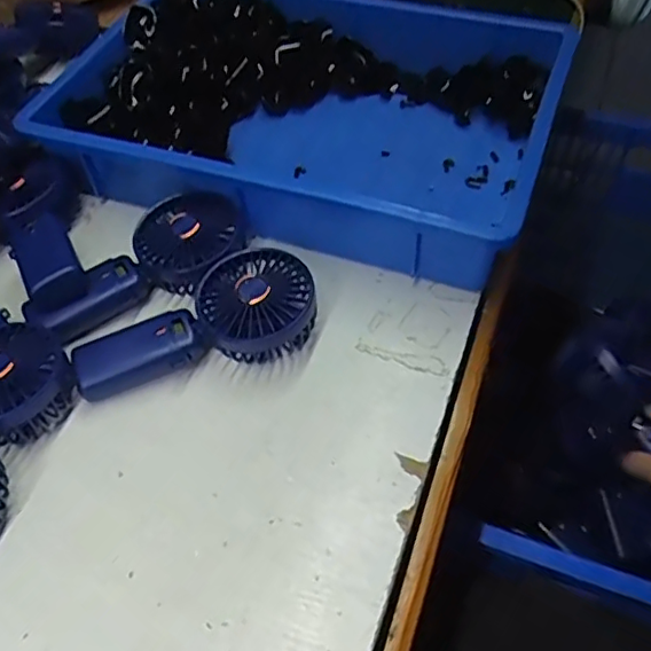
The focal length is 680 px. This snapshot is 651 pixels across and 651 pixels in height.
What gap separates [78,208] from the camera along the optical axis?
2.042 feet

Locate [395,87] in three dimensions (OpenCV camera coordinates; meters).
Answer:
(0.072, -0.245, 0.697)

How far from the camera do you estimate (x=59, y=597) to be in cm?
41.0

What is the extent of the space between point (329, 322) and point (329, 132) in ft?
0.805

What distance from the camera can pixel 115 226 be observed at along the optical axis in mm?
621

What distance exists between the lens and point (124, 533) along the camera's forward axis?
1.416 ft

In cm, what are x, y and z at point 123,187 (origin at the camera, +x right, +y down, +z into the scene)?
(-18.0, -12.3, 59.6)

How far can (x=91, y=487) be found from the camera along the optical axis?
452 mm

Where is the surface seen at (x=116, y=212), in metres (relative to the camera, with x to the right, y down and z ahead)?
(-0.198, -0.107, 0.636)

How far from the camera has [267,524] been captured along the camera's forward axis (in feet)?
1.417

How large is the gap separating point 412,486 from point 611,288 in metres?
0.945

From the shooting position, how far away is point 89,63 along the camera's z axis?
625mm

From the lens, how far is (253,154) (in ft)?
2.130

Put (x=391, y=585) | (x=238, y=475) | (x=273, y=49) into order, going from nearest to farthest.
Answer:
(x=391, y=585), (x=238, y=475), (x=273, y=49)

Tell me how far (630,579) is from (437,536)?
0.234m

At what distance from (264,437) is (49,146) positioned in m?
0.338

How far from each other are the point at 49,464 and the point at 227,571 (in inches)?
5.88

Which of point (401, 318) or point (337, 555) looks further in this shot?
point (401, 318)

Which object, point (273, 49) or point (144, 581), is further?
point (273, 49)

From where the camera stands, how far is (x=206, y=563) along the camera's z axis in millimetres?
418

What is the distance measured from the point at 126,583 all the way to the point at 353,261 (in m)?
0.298

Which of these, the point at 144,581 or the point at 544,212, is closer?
the point at 144,581

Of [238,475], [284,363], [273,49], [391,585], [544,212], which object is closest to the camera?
[391,585]
